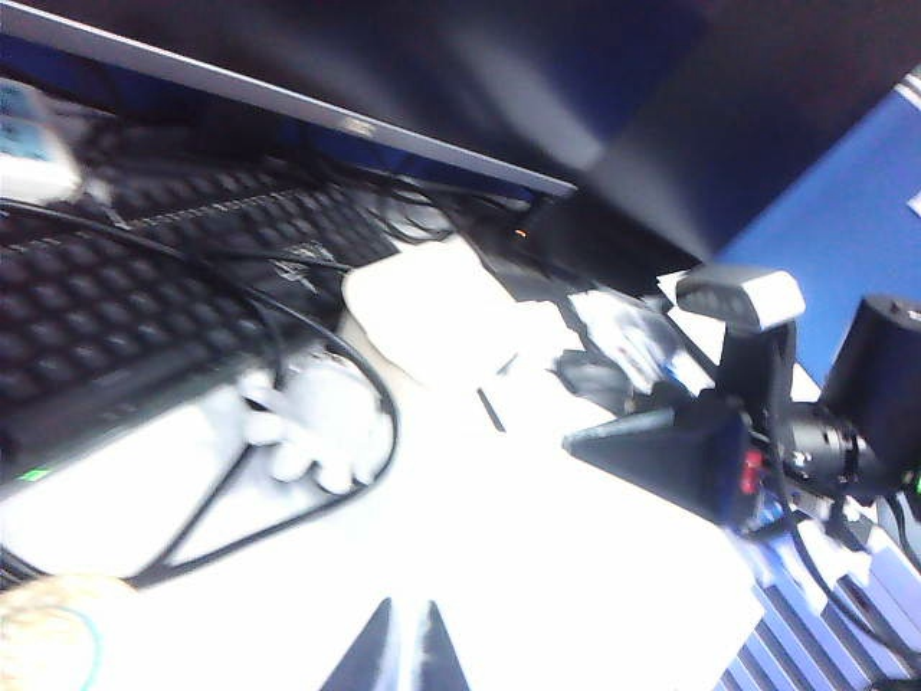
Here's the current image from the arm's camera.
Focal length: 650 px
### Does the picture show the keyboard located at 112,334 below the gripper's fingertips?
no

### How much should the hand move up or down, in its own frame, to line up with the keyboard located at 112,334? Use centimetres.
8.2 down

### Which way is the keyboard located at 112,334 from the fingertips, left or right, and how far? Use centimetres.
18.2 to the left

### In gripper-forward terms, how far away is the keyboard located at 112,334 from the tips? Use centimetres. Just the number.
23.8

